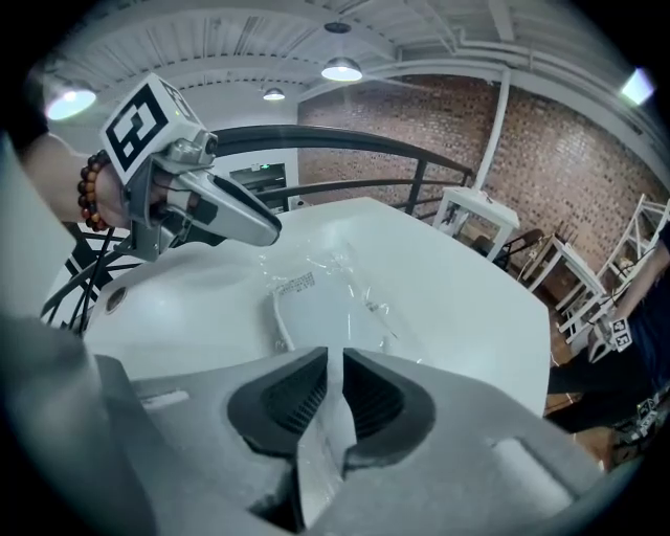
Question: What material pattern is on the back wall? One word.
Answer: Brick

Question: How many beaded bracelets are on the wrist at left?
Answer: There is one beaded bracelet.

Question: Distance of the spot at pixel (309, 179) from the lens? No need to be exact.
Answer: 186 in.

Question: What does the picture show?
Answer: A gripper's jaws hold clear plastic over a white table, with another hand-held gripper on the left and a person on the right in a room with a brick wall.

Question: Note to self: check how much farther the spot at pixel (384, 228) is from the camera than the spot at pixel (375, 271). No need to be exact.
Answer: 4 in.

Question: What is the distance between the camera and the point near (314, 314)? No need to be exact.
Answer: 7 in.

